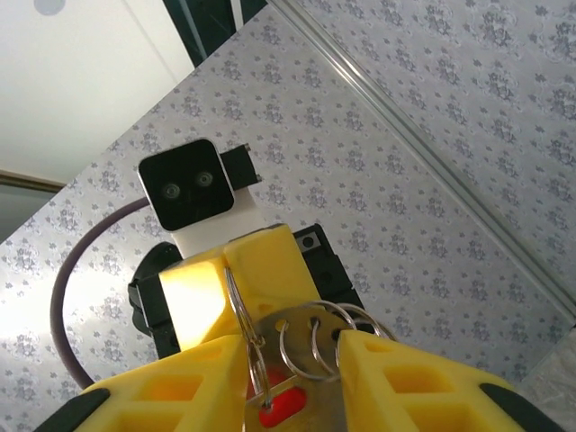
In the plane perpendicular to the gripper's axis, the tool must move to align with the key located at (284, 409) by 2 mm to the left and 22 mm down.
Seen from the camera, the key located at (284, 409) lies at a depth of 101 mm.
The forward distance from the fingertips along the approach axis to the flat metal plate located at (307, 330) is 13 mm.
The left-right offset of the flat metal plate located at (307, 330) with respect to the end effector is 5 mm to the right.
